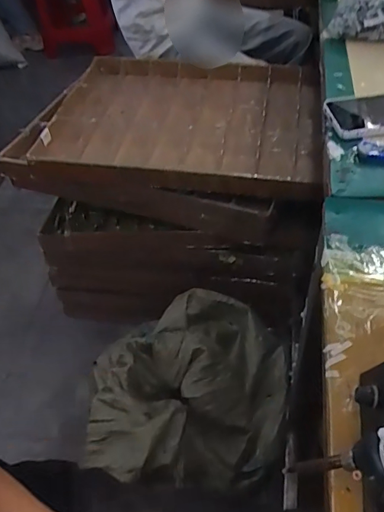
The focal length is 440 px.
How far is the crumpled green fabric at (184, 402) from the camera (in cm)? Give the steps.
Edges: (94, 387), (288, 387)
Actual size ≈ 38.2 cm
Size in the image = 288 - 94 = 194 px
Depth = focal length × actual size / size in the image = 440 × 38.2 / 194 = 86.6 cm
